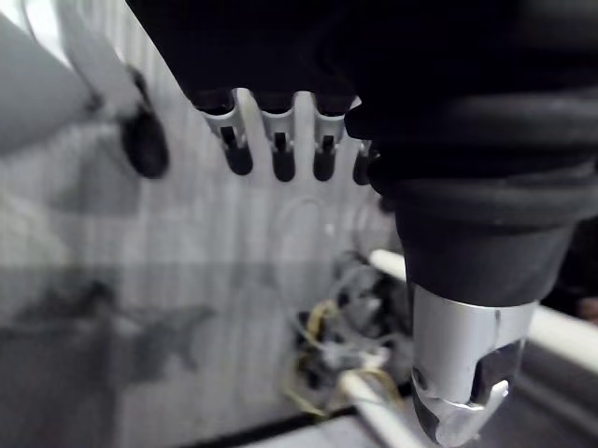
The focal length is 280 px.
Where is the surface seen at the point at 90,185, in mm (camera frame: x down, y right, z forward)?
(-85, -383, 500)

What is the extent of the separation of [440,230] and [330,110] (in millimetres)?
68

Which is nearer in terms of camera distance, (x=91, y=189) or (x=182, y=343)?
(x=91, y=189)

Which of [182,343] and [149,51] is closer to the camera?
[149,51]

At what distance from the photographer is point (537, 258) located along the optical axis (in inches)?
3.00

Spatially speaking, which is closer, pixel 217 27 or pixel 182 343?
pixel 217 27

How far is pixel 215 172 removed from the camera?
59.1cm

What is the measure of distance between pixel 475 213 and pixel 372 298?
0.771 metres

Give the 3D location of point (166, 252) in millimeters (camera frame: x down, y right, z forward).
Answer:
(38, -283, 571)

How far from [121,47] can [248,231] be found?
396 millimetres

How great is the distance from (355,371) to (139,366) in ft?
1.758

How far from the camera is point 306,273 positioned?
0.723 m

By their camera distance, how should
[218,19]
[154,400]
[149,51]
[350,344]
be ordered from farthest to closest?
[350,344] → [154,400] → [149,51] → [218,19]

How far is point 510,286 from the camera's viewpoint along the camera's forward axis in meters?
0.082

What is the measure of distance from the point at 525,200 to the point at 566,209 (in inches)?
0.67

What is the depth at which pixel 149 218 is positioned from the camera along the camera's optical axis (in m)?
0.549

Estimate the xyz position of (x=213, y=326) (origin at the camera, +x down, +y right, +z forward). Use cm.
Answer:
(20.7, -20.9, 63.2)

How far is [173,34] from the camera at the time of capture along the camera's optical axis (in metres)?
0.069

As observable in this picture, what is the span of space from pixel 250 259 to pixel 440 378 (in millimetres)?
568

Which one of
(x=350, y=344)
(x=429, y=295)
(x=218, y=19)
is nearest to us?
(x=218, y=19)

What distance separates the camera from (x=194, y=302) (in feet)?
1.994

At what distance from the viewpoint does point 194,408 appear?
0.639 metres

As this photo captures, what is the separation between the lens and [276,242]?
2.206ft
